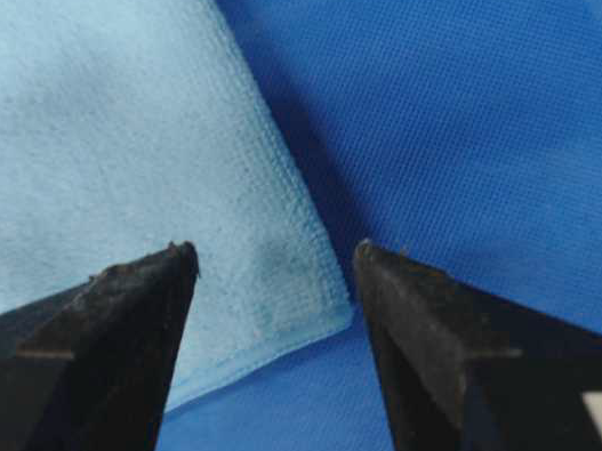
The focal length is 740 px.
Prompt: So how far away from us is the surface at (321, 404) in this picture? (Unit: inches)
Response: 7.9 inches.

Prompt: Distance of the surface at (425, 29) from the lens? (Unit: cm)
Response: 20.9 centimetres.

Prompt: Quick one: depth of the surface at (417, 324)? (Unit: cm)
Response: 11.4 centimetres.

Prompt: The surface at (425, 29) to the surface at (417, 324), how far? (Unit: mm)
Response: 120 millimetres.

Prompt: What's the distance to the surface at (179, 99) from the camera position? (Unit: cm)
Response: 19.5 centimetres.

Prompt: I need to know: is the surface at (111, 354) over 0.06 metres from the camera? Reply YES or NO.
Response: YES.

